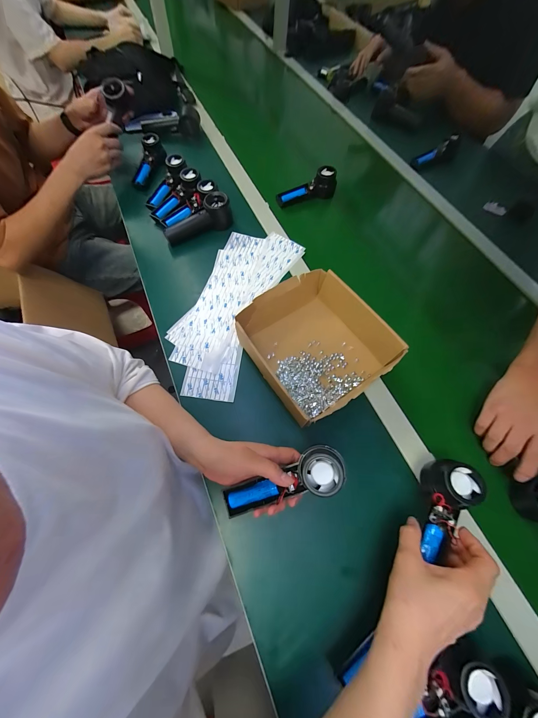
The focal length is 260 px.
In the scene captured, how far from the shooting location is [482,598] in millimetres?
260

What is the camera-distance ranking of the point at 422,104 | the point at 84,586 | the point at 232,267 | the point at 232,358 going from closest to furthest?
the point at 84,586, the point at 232,358, the point at 232,267, the point at 422,104

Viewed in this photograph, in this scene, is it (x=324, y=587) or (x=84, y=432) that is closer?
(x=84, y=432)

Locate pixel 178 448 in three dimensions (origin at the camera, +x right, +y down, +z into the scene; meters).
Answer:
(-0.126, 0.122, 0.349)

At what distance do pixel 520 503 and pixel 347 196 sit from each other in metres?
1.349

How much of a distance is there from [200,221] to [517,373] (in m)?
0.659

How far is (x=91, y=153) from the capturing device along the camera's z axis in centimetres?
57.1

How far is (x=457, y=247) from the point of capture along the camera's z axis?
148.6 cm

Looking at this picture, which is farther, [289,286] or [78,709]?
[289,286]

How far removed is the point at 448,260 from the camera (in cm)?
157.3

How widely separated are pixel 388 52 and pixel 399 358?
1192 millimetres

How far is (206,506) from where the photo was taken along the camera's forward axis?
403mm

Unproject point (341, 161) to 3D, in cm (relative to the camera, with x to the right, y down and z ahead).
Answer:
(29.6, -82.9, 108.8)

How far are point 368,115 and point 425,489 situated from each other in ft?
3.723

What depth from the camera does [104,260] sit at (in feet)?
2.584

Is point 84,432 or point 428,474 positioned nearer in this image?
point 84,432

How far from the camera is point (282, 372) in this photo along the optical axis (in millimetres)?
459

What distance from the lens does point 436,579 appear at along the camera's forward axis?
0.266 meters

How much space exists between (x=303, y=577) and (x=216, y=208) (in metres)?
0.696

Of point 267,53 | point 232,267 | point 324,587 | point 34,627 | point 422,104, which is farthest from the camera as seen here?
point 267,53

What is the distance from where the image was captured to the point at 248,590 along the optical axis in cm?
36.0

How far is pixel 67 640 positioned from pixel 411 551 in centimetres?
31.8

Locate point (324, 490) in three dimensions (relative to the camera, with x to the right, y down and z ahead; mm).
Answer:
(63, 155, 307)
